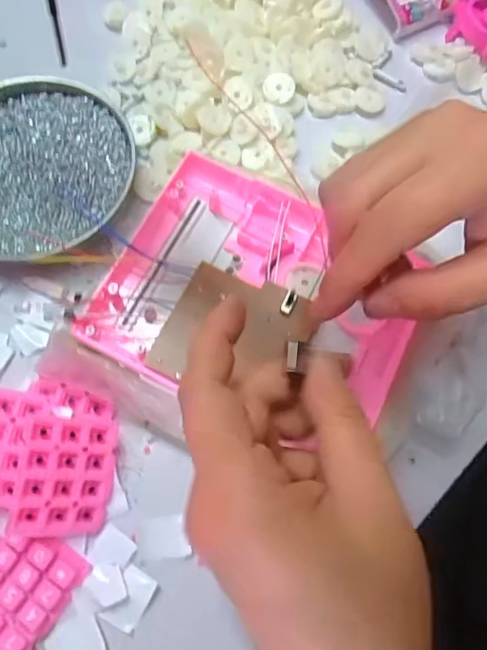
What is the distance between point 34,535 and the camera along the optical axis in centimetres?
25.4

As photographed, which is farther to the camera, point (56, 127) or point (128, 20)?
point (128, 20)

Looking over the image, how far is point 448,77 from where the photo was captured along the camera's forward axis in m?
0.39

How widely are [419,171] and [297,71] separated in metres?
0.23

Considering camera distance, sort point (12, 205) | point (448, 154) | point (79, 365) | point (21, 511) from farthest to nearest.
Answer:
point (12, 205), point (79, 365), point (21, 511), point (448, 154)

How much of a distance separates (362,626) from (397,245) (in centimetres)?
12.2

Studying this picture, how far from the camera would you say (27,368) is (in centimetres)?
29.8

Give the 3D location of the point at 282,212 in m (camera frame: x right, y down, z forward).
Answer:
(0.023, -0.067, 0.301)

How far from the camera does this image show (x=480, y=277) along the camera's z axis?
7.52 inches

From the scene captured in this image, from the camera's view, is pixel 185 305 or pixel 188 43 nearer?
pixel 185 305

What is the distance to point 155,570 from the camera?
0.892 ft

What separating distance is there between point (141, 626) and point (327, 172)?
0.30m

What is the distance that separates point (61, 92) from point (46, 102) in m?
0.01

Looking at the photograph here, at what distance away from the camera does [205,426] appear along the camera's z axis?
0.16 meters

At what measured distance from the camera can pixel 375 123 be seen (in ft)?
1.20

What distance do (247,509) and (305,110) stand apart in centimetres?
30.5

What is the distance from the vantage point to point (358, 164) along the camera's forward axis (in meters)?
0.20

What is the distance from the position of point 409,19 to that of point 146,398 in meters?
0.35

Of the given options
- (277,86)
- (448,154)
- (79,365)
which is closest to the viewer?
(448,154)

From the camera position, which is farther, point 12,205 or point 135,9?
point 135,9

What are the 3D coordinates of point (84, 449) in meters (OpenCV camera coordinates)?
(-0.086, 0.066, 0.269)

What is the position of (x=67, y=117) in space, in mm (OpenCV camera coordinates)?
(-120, -141, 334)

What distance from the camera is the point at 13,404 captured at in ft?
0.88
